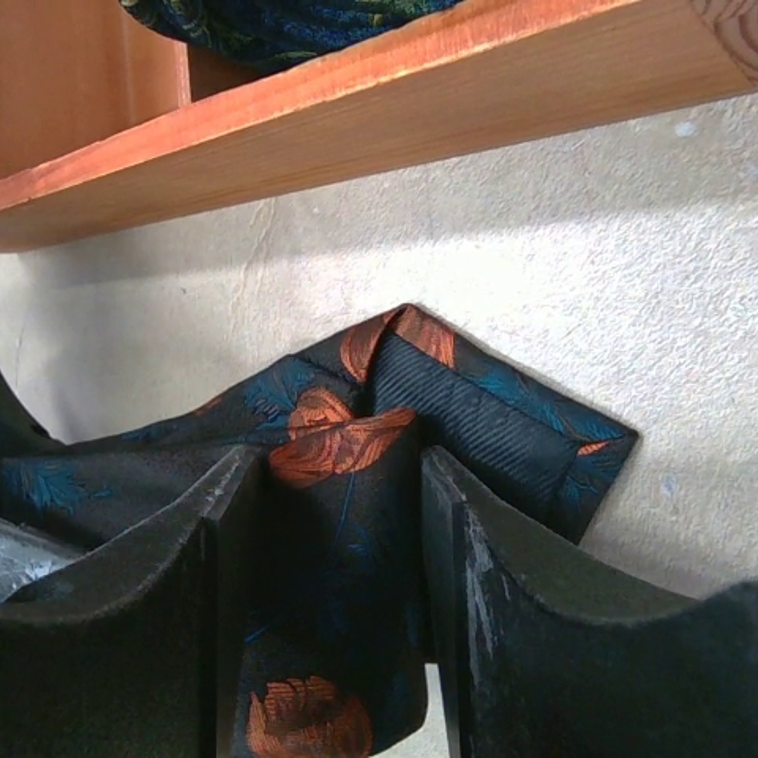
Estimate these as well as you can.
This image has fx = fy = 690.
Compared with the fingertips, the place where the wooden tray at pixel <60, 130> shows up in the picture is higher.
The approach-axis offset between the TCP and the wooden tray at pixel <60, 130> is 9.6 centimeters.
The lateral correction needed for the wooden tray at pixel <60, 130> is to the left.
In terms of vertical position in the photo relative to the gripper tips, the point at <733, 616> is further down.
